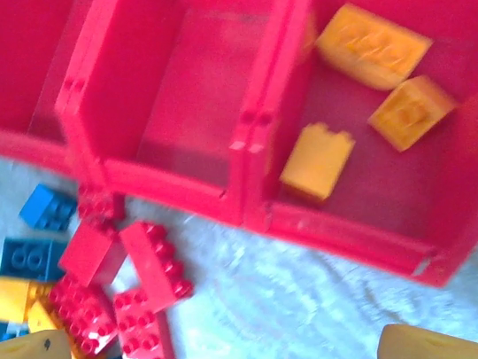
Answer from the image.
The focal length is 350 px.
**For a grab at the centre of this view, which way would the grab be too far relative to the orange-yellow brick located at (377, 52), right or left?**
left

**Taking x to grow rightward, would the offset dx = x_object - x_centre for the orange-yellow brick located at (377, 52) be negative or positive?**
positive

